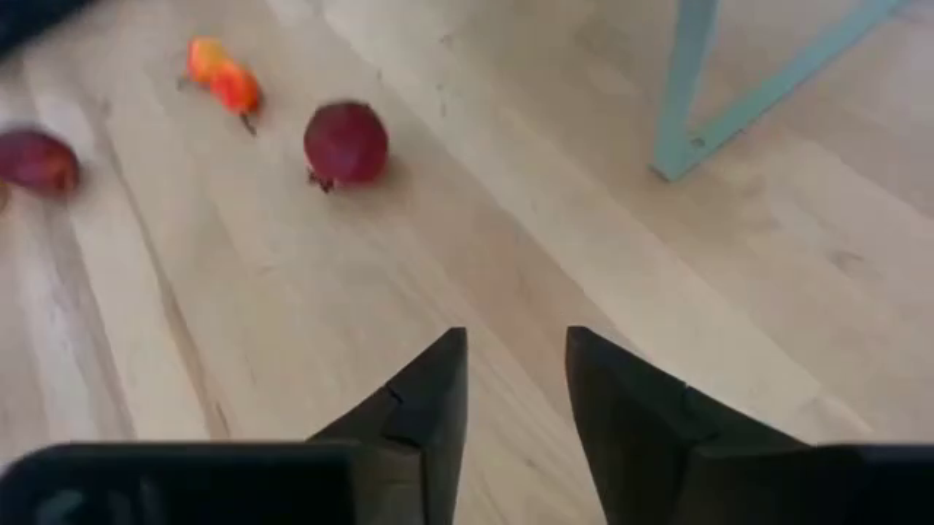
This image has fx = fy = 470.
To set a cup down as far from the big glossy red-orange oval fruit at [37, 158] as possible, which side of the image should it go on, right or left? right
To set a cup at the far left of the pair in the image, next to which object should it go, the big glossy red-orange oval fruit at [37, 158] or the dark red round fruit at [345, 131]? the big glossy red-orange oval fruit
